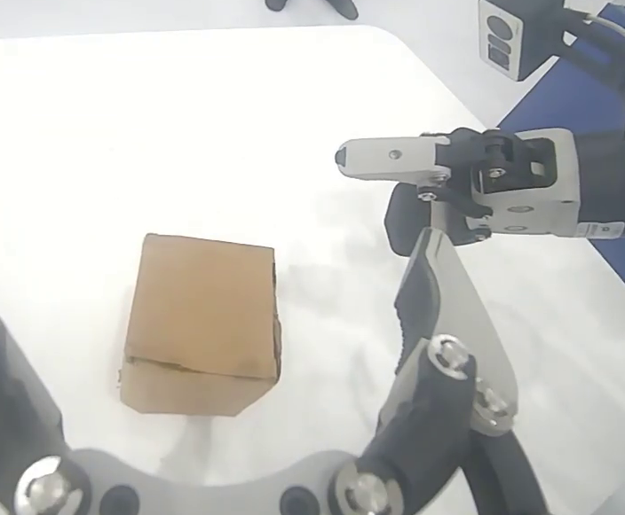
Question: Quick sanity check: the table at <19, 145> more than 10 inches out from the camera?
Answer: yes

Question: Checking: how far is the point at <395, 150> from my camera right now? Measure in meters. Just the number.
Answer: 0.230

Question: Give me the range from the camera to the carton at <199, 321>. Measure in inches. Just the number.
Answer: 8.9

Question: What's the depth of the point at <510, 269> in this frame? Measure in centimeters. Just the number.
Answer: 46.7

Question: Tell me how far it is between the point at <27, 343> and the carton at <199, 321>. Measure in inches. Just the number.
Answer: 5.3

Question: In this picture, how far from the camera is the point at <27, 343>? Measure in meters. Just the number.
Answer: 0.256

